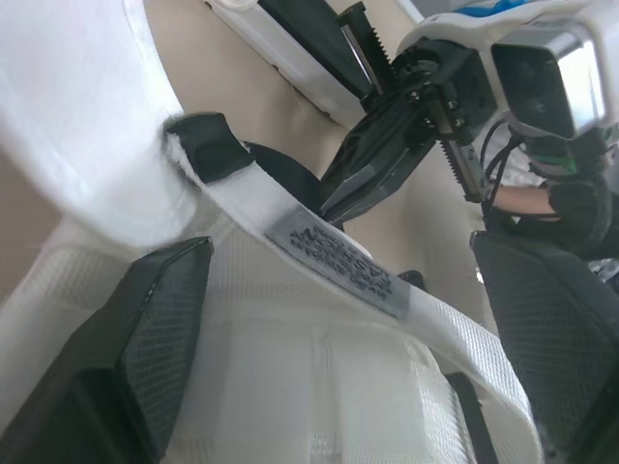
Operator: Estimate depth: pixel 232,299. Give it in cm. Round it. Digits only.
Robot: 10
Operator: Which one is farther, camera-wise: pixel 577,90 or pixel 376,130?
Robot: pixel 376,130
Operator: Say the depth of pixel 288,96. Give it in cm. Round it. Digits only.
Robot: 24
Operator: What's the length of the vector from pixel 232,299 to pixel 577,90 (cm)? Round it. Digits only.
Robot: 14
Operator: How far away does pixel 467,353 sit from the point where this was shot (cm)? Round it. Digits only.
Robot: 10
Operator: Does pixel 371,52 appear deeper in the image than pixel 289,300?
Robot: Yes.
